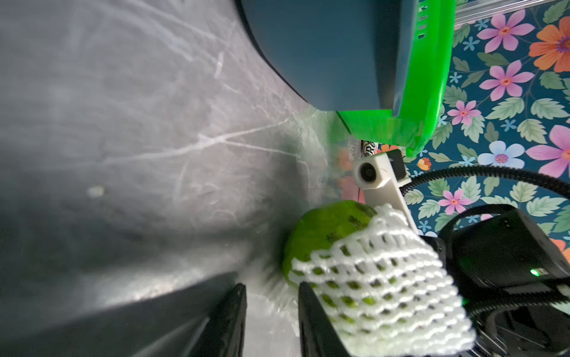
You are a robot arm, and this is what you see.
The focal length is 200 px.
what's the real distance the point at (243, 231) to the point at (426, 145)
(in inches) That's roughly 29.3 in.
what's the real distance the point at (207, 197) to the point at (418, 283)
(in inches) That's roughly 4.5 in.
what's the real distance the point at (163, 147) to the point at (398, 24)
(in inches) That's roughly 3.3 in.
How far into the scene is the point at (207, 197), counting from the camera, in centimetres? Estimated at 7.8 cm.
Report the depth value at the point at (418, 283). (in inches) Roughly 4.1 in from the viewpoint.
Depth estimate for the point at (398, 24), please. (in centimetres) About 6.4 cm from the camera.
